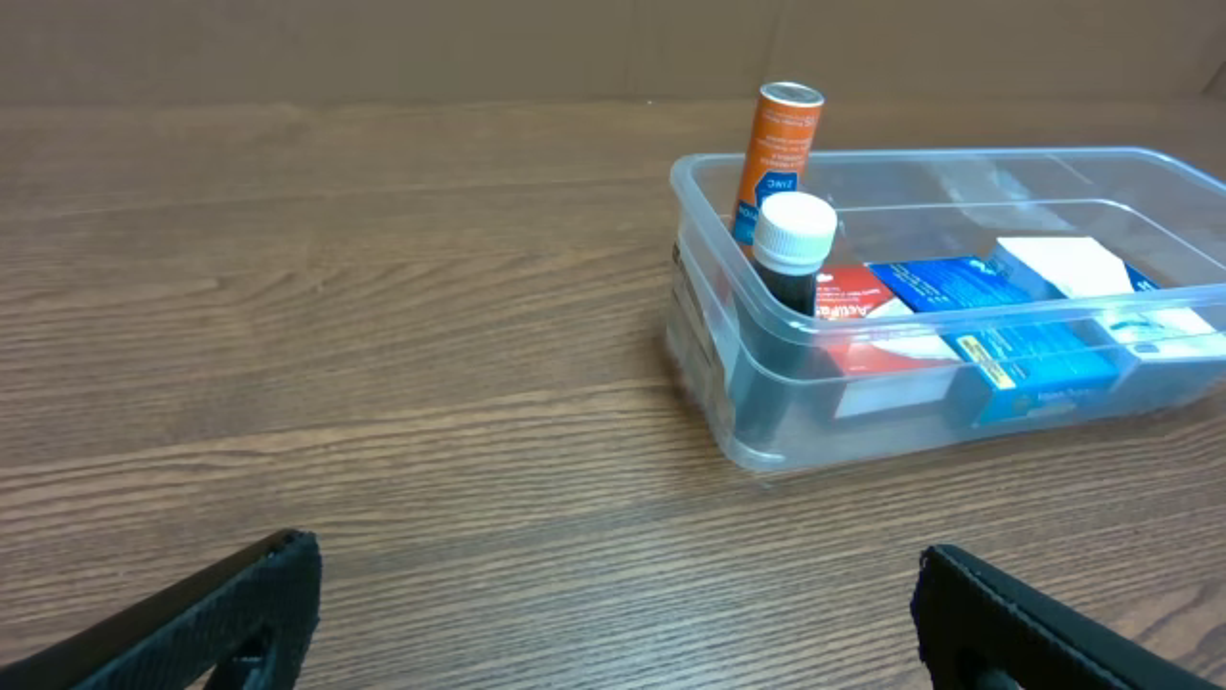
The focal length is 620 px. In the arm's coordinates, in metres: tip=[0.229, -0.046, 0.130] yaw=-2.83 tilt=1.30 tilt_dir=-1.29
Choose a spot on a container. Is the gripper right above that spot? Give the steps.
Container: pixel (769, 414)
Spot straight below the gripper: below the image
Offset right in the image ≈ 0.075 m
Offset up in the image ≈ 0.126 m
Image right, in the arm's axes = (cos(yaw), sin(yaw)) = (cos(-2.83), sin(-2.83)) = (-0.952, -0.307)
Image up, in the arm's axes = (-sin(yaw), cos(yaw)) = (0.307, -0.952)
Move = offset right × image right + offset up × image up = 0.075 × (-0.952, -0.307) + 0.126 × (0.307, -0.952) = (-0.033, -0.143) m
New position = tip + move = (0.229, -0.046) + (-0.033, -0.143) = (0.196, -0.189) m
Distance to move = √((-0.033)² + (-0.143)²) = 0.147 m
Lined up (within 0.02 m)? 0.147 ≥ 0.02, so no
